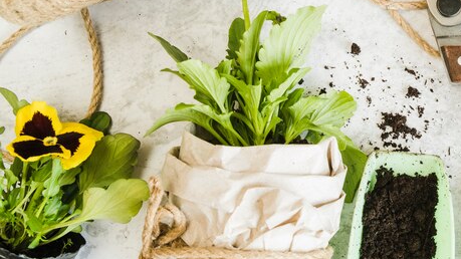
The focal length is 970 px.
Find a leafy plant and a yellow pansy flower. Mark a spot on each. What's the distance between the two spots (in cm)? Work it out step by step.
Leafy plant: at (265, 90), depth ≈ 56.9 cm
Yellow pansy flower: at (50, 137), depth ≈ 59.6 cm
Difference across the image ≈ 13.6 cm
Depth difference = 59.6 - 56.9 = 2.7 cm
Total distance = √(difference across the image² + depth difference²) = √(13.6² + 2.7²) = 13.9 cm
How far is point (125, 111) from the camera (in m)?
0.650
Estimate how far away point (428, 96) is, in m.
0.634
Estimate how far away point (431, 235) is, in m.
0.612
